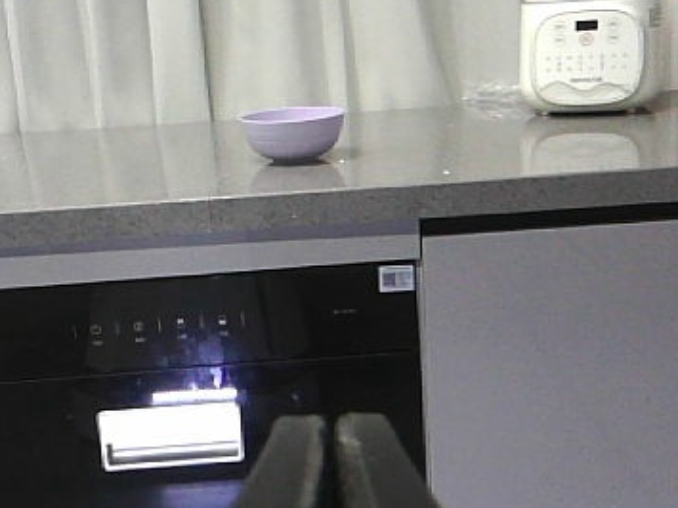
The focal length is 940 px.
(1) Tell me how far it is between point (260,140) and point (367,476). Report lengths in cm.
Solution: The distance from point (260,140) to point (367,476) is 107.1 cm.
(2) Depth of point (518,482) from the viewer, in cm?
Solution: From the lens, point (518,482) is about 113.7 cm away.
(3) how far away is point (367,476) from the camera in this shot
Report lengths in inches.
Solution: The depth of point (367,476) is 3.9 in.
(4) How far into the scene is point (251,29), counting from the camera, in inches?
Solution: The z-distance from the camera to point (251,29) is 63.4 in.
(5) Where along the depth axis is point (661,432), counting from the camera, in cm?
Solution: The camera sees point (661,432) at a depth of 112.0 cm.
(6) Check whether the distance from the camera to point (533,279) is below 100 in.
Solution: Yes.
